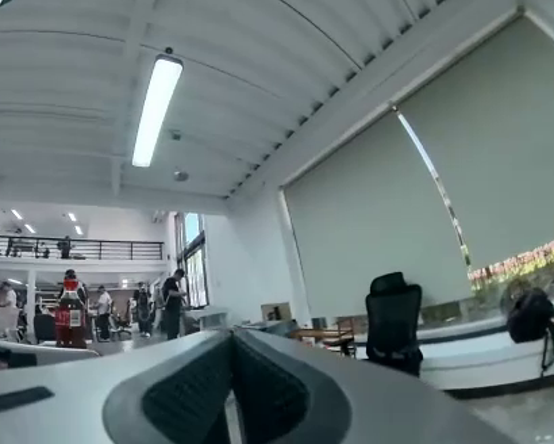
Along the camera's viewing axis, the point at (45, 194) is 1.62m out.
Comparing how far the point at (388, 159) and the point at (233, 293) are from the camera, the farther is the point at (233, 293).
The 3D distance between the point at (92, 129) and the point at (233, 293) comes to 3.10m.
